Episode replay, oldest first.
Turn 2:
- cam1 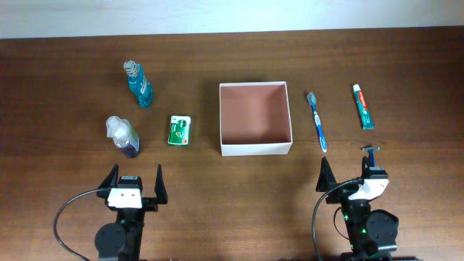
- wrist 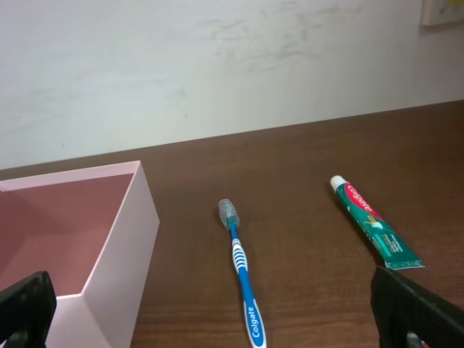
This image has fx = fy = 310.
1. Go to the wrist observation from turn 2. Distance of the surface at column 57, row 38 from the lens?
520 millimeters.
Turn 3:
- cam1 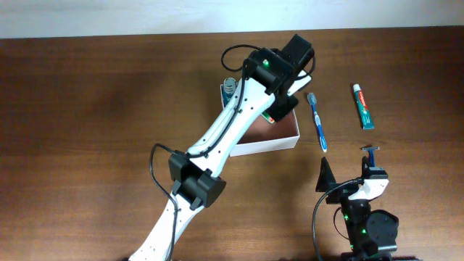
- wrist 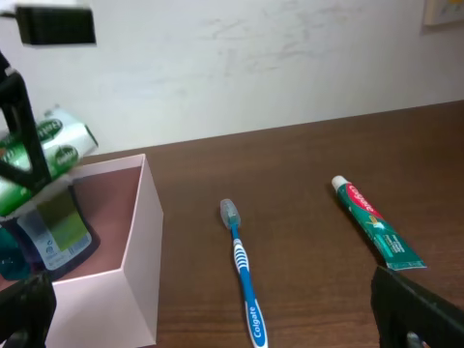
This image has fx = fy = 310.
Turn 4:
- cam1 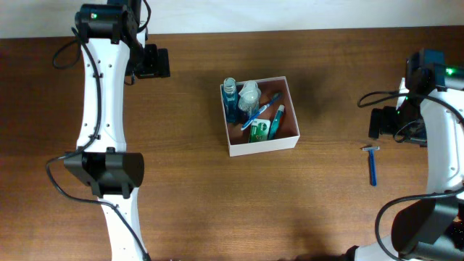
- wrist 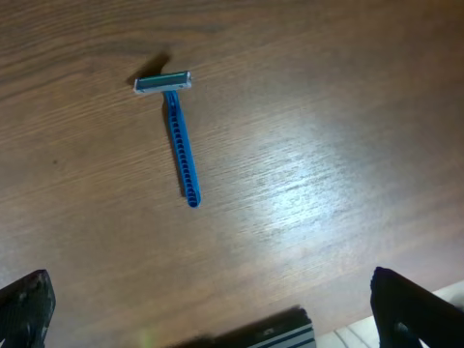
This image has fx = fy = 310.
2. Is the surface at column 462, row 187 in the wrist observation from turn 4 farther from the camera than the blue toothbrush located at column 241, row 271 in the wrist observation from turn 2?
Yep.
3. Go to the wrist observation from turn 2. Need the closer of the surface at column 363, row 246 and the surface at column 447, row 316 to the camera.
The surface at column 447, row 316.
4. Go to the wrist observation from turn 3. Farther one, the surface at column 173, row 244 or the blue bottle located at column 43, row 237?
The surface at column 173, row 244.
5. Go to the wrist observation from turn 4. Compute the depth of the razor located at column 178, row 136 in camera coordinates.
249 millimeters.
